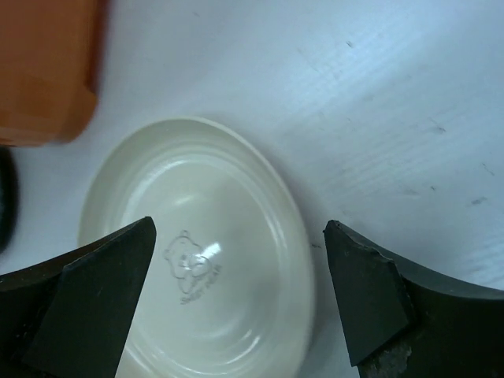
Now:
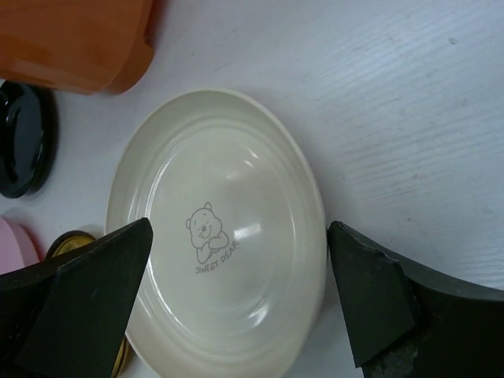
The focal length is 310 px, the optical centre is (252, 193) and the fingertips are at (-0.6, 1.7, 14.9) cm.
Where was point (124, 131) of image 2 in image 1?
[82, 175]
